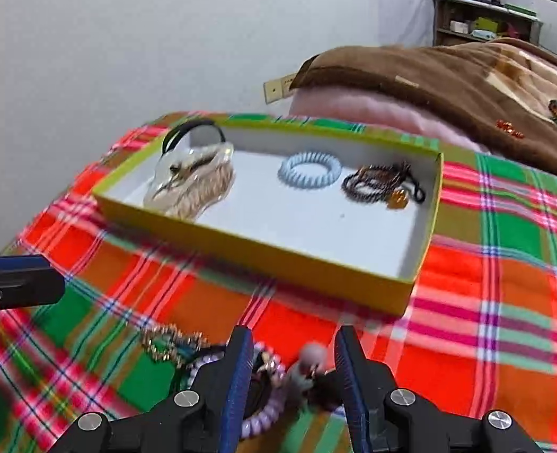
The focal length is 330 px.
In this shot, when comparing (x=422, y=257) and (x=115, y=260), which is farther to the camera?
(x=115, y=260)

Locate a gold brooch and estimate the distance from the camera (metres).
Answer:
(167,343), 0.179 metres

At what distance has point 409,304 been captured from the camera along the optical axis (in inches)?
7.06

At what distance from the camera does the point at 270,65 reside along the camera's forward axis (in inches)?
46.05

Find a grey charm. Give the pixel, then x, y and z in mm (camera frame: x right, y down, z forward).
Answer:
(309, 365), at (14, 66, 146)

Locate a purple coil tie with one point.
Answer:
(264, 414)

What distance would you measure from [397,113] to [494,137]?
5.80 inches

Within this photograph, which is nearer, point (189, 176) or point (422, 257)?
point (422, 257)

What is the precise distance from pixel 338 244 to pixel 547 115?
25.69 inches

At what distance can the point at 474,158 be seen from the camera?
0.951 feet

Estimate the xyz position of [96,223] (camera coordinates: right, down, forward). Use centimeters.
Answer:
(-17.3, -0.6, 27.6)

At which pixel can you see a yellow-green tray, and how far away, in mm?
(262, 258), 197 mm

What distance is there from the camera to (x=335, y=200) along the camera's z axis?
258mm

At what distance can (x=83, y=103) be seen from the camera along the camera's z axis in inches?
30.72

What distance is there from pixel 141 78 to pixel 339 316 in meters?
0.974

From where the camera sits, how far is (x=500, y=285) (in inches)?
6.93

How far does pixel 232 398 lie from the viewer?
7.8 cm

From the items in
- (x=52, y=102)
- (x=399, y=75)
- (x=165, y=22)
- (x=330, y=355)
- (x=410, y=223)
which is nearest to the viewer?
(x=330, y=355)

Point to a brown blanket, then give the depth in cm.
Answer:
(478,84), 49.0 cm

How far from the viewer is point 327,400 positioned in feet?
0.459

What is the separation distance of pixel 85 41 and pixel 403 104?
839 mm

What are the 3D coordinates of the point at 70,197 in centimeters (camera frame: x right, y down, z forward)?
(-24.3, -3.9, 32.6)

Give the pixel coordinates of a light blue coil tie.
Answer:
[309, 169]
